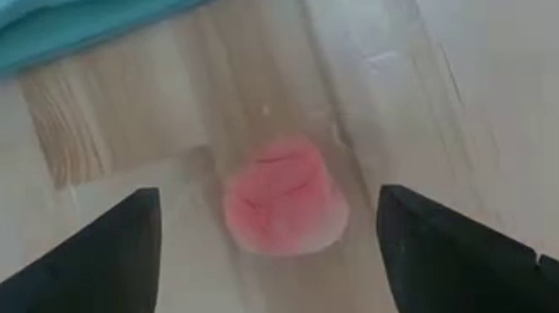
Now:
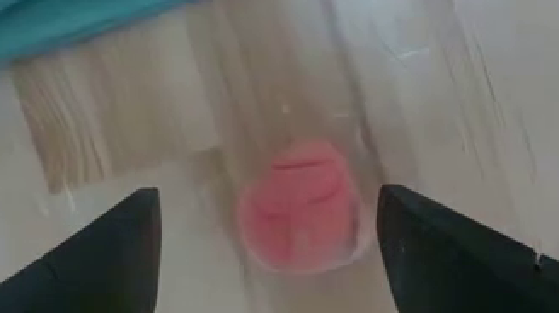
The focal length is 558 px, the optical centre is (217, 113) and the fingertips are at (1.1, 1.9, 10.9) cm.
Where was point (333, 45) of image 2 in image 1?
[310, 49]
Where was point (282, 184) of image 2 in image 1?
[263, 176]
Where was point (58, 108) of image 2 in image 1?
[61, 110]
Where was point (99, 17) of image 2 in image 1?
[96, 29]
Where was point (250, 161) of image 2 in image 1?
[235, 156]
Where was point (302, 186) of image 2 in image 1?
[281, 177]
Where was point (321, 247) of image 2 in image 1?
[299, 233]
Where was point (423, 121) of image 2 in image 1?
[394, 118]
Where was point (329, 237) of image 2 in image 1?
[307, 223]
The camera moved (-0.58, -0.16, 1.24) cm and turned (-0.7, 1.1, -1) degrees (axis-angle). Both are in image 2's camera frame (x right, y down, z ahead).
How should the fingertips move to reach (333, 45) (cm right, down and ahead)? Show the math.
Match in image 1: (310, 49)
Lens distortion: small
With the camera's turn undone = (310, 49) rotated by (0.7, -1.1, 1) degrees = (300, 44)
Shift in x = 300 - 333 = -33 px
Pixels from centre = 300 - 217 = 83 px
Depth = (focal length × move right - pixels from centre × move ahead) / shift = (558 × (-0.58) - 83 × 1.24) / (-33) = (-323.64 - 102.92) / (-33) = -426.56 / (-33) = 12.9 cm
Right of the camera = (x - centre x) × depth / focal length = (333 - 217) × 12.9 / 558 = 2.7 cm
Down from the camera = (y - centre y) × depth / focal length = (45 - 113) × 12.9 / 558 = -1.6 cm
Offset = (right, down, depth) - fingertips = (2.7, -1.6, 12.9) - (1.1, 1.9, 10.9) = (1.6, -3.5, 2.0) cm
Would the fingertips close on that exact spot? no
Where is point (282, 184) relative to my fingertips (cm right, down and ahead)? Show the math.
Match in image 1: (263, 176)
Lens distortion: small
With the camera's turn undone = (263, 176) rotated by (0.7, -1.1, 1) degrees = (251, 170)
Shift in x = 251 - 282 = -31 px
Pixels from centre = 251 - 217 = 34 px
Depth = (focal length × move right - pixels from centre × move ahead) / shift = (558 × (-0.58) - 34 × 1.24) / (-31) = (-323.64 - 42.16) / (-31) = -365.8 / (-31) = 11.8 cm
Right of the camera = (x - centre x) × depth / focal length = (282 - 217) × 11.8 / 558 = 1.4 cm
Down from the camera = (y - centre y) × depth / focal length = (184 - 113) × 11.8 / 558 = 1.5 cm
Offset = (right, down, depth) - fingertips = (1.4, 1.5, 11.8) - (1.1, 1.9, 10.9) = (0.3, -0.4, 0.9) cm
Would the fingertips close on that exact spot? maybe
